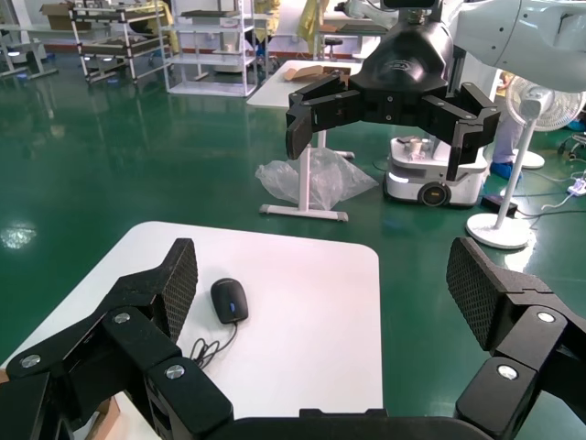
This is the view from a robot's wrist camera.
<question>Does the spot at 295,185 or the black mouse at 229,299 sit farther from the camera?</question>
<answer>spot at 295,185</answer>
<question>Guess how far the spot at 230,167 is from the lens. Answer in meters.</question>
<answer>2.334</answer>
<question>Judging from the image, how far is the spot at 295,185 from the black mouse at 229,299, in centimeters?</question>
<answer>122.5</answer>
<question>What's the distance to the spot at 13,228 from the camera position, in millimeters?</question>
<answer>1772</answer>
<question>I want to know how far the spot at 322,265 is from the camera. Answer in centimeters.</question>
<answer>78.4</answer>
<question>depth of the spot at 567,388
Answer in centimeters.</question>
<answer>10.2</answer>
